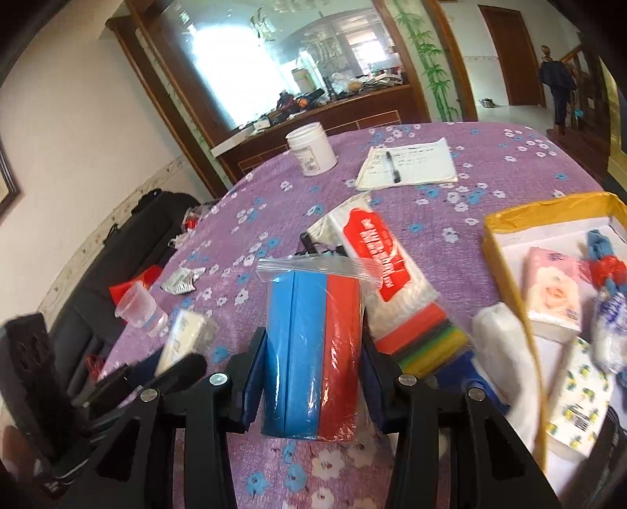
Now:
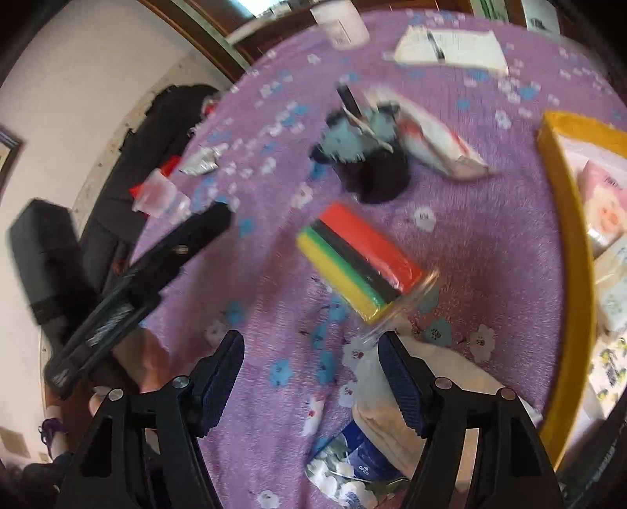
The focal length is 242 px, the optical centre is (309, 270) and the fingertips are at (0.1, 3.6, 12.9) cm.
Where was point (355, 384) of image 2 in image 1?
[326, 490]
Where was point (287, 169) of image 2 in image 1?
[257, 301]
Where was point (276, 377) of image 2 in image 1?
[252, 487]
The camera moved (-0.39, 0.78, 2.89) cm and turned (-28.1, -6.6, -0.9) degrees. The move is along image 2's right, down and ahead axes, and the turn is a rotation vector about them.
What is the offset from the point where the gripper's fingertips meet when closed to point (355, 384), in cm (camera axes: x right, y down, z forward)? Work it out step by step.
In image 1: (326, 490)
Lens distortion: too large to triangulate
Estimated depth ~ 14.3 cm
Right of the camera ~ 3.0 cm
Down from the camera ~ 7.4 cm
Offset = (right, down, depth) - fingertips = (3.0, 7.4, 14.3) - (0.1, 3.6, 12.9) = (2.9, 3.8, 1.4) cm
Between the fingers? no
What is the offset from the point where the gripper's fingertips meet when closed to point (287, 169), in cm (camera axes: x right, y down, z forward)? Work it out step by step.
In image 1: (257, 301)
Lens distortion: too large to triangulate
Estimated depth ~ 24.9 cm
Right of the camera ~ -2.5 cm
Down from the camera ~ -11.1 cm
Offset = (right, down, depth) - fingertips = (-2.5, -11.1, 24.9) - (0.1, 3.6, 12.9) = (-2.6, -14.7, 12.0) cm
Between the fingers? no
